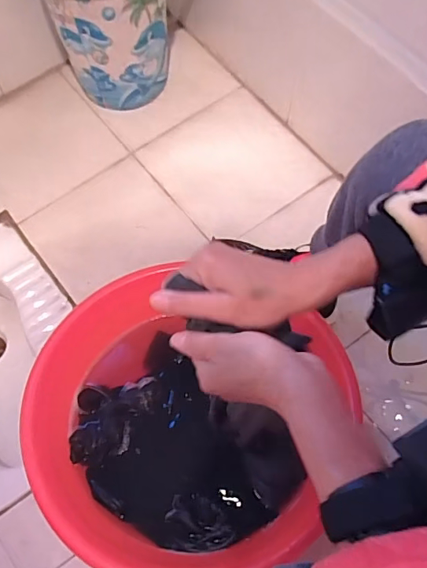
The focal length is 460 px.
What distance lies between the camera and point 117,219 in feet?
3.263

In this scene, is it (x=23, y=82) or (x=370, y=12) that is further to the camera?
(x=23, y=82)

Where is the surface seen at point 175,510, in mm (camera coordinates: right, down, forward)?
(-57, 342, 644)

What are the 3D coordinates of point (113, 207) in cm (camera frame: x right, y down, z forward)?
(-20.7, -14.5, 101.0)

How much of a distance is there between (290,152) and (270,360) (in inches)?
33.69

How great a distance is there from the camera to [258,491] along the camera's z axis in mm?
662

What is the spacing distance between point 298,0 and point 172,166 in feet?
1.211

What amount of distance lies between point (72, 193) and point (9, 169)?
16.0 centimetres

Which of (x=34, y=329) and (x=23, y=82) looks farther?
(x=23, y=82)

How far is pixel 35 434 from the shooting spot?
63.6cm

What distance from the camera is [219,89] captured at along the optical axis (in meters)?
1.197

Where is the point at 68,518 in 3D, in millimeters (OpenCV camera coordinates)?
(-196, 315, 572)

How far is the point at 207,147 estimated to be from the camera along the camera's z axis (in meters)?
1.110

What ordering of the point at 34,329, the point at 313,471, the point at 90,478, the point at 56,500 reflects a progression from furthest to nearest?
the point at 34,329
the point at 90,478
the point at 56,500
the point at 313,471

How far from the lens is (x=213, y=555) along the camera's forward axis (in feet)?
1.940

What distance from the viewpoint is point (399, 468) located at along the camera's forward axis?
0.266 meters

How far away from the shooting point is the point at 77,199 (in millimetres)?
1022

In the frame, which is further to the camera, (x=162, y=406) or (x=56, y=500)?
(x=162, y=406)

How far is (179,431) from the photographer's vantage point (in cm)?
70.7

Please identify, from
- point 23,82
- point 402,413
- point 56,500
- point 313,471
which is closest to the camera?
point 313,471

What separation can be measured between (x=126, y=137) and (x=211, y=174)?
0.682 ft

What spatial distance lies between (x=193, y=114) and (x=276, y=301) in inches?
35.51

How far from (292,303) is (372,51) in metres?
0.651
